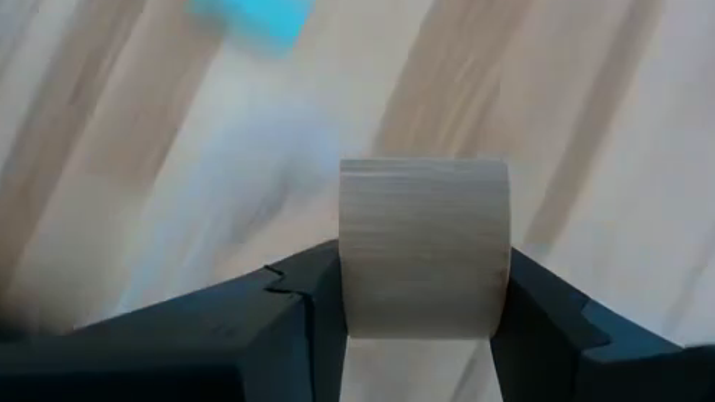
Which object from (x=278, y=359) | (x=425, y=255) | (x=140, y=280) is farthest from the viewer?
(x=140, y=280)

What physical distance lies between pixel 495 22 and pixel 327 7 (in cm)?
8.6

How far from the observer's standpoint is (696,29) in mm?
234

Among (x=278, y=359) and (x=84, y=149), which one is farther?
(x=84, y=149)

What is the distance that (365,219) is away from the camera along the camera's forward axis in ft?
0.286

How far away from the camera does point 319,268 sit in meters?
0.085

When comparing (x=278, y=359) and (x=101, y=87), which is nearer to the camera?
(x=278, y=359)

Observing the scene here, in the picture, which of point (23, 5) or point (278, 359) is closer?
point (278, 359)

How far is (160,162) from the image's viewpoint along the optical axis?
23.4cm

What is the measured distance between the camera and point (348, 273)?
8.9 centimetres

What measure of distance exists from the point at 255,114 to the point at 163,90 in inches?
1.89

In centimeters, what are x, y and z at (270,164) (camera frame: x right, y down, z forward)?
(-4.3, -1.8, 23.4)

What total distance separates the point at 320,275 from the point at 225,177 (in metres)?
0.167

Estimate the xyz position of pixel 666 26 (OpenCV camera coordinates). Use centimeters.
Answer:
(16.0, -9.0, 23.4)

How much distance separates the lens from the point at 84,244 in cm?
23.4

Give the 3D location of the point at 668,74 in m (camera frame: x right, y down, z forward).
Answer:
(0.160, -0.065, 0.234)

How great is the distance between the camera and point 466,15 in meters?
0.234

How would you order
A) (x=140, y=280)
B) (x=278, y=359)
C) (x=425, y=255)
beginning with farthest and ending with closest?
(x=140, y=280)
(x=425, y=255)
(x=278, y=359)

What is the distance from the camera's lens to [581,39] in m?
0.234

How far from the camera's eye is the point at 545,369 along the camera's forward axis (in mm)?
70

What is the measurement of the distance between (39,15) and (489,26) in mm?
228
